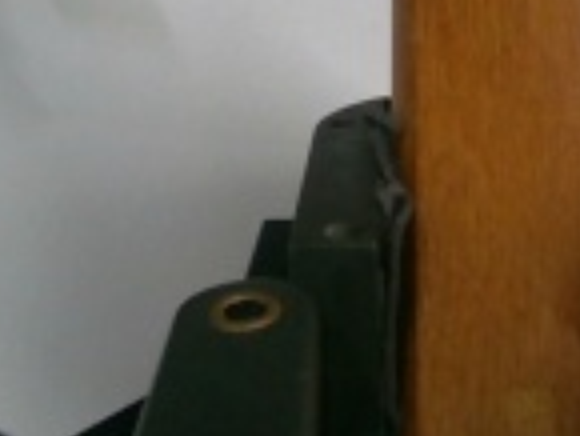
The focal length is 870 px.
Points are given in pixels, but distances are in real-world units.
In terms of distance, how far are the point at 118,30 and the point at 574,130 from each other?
189mm

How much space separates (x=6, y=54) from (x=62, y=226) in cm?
5.1

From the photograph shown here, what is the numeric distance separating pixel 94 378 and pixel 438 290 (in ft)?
0.505

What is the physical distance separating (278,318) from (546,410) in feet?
0.085

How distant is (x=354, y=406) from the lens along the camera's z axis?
8.1 centimetres

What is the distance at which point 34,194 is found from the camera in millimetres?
232

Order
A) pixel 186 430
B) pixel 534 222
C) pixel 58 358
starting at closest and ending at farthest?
pixel 186 430, pixel 534 222, pixel 58 358

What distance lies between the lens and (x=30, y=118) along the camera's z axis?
23.9 cm

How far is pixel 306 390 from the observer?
0.067 metres

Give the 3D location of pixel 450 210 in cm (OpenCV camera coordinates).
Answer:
(1.6, -0.1, 8.6)

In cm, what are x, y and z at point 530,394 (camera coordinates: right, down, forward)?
(2.2, 1.6, 7.9)

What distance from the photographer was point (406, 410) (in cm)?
8.3

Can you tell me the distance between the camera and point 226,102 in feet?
0.845

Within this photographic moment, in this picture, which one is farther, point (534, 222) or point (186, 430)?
point (534, 222)

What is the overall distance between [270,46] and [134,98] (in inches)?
1.81

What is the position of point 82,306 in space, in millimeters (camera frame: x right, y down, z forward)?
(-50, 21, 227)

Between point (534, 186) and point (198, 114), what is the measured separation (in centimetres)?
17.6

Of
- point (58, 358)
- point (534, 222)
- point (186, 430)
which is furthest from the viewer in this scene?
point (58, 358)

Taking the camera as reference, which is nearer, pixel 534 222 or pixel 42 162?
pixel 534 222

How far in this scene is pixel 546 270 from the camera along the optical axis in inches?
3.28

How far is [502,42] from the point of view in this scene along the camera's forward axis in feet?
0.311

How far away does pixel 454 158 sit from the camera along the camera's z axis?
88 mm
